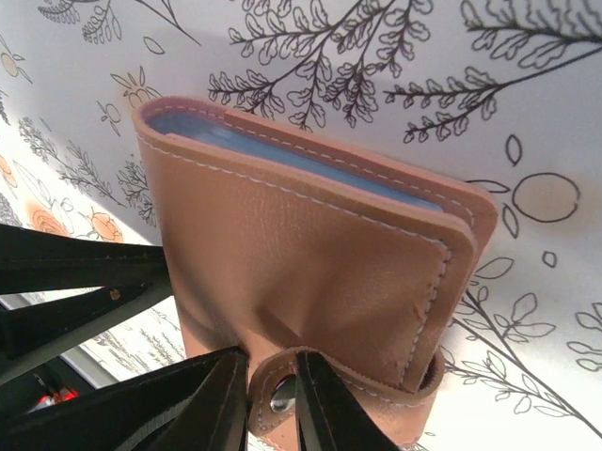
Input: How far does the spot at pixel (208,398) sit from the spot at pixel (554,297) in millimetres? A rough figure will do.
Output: 64 mm
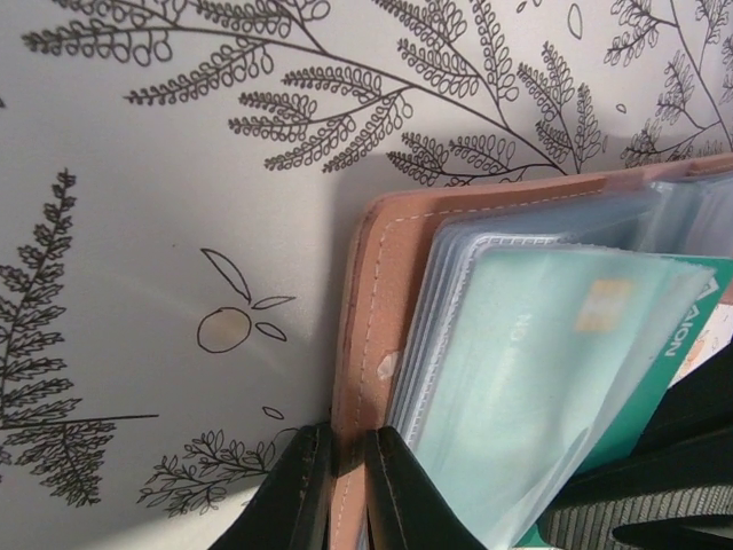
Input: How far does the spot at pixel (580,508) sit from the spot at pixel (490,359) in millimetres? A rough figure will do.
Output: 46 mm
